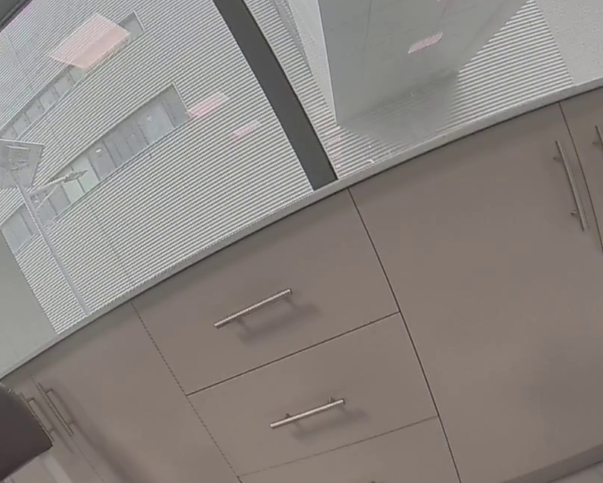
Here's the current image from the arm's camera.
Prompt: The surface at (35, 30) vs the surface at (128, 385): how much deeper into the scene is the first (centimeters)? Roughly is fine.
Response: Around 43 centimetres.

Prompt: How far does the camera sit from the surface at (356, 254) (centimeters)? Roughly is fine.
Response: Around 63 centimetres.

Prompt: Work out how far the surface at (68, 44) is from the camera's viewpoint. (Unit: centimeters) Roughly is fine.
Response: Around 114 centimetres.

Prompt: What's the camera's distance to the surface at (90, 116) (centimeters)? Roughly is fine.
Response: Around 118 centimetres.

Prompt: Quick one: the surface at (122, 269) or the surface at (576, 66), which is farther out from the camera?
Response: The surface at (122, 269).

